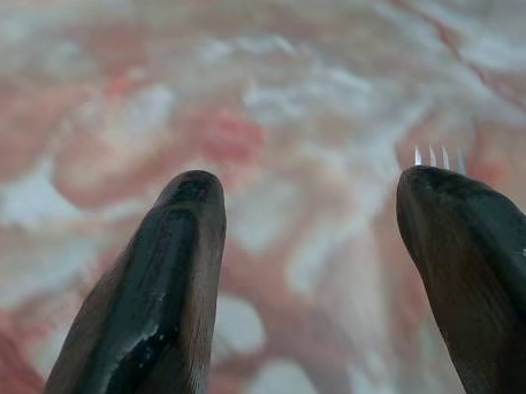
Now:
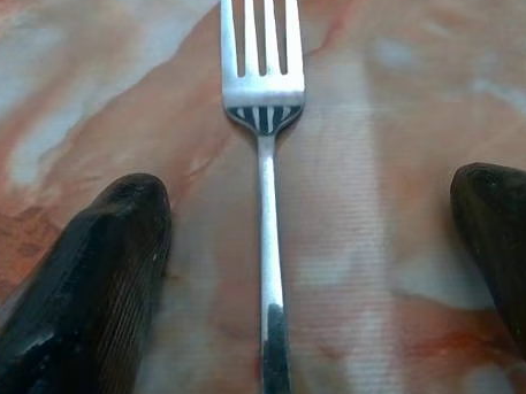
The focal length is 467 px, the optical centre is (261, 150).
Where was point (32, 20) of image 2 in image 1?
[271, 177]
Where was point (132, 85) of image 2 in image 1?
[359, 229]
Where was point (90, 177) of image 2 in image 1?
[348, 290]
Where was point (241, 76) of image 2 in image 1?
hidden
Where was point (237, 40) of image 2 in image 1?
hidden
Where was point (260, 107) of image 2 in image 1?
hidden
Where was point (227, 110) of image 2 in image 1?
hidden
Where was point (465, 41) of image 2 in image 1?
out of view
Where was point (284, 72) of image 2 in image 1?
hidden
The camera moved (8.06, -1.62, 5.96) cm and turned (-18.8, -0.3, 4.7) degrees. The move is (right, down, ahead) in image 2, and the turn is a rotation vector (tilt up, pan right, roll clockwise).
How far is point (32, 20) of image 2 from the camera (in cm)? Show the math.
In image 1: (271, 177)
Lens distortion: small
Without the rotation = (271, 177) rotated by (18.8, 0.3, -4.7) degrees = (270, 20)
Parallax in x = 270 - 32 = 238 px
Pixels from centre = 270 - 261 = 9 px
Depth = (focal length · move right - pixels from centre · move ahead) / parallax = (467 · 8.06 - 9 · 5.96) / 238 = (3764.02 - 53.64) / 238 = 3710.38 / 238 = 15.6 cm
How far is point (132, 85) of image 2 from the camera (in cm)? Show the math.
In image 1: (359, 229)
Lens distortion: small
Without the rotation = (359, 229) rotated by (18.8, 0.3, -4.7) degrees = (362, 66)
Parallax in x = 362 - 132 = 230 px
Pixels from centre = 362 - 261 = 101 px
Depth = (focal length · move right - pixels from centre · move ahead) / parallax = (467 · 8.06 - 101 · 5.96) / 230 = (3764.02 - 601.96) / 230 = 3162.06 / 230 = 13.7 cm
